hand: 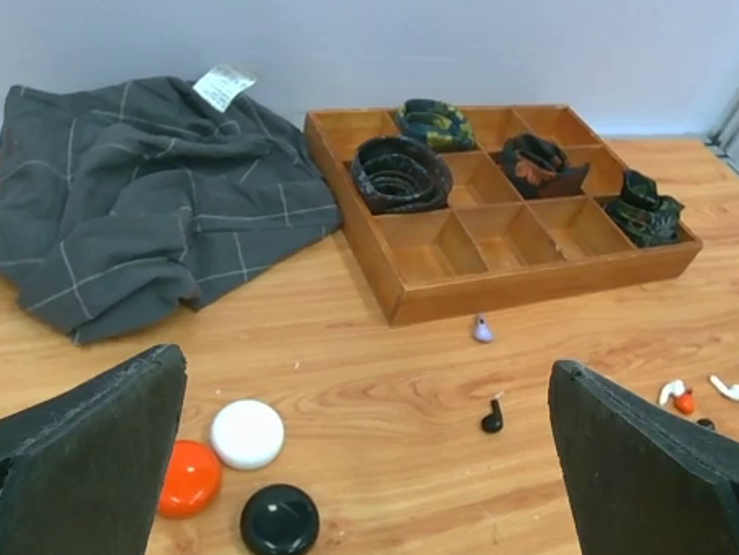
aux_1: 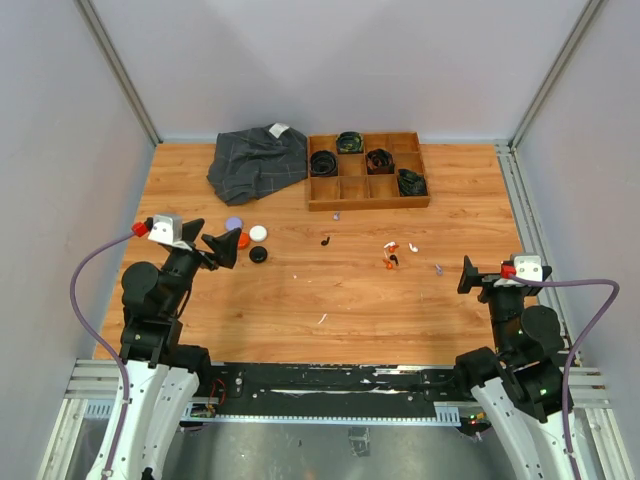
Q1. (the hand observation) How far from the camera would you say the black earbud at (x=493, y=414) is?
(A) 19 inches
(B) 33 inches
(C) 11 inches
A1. (A)

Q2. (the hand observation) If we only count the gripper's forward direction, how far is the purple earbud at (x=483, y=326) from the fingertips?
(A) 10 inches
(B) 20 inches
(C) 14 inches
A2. (A)

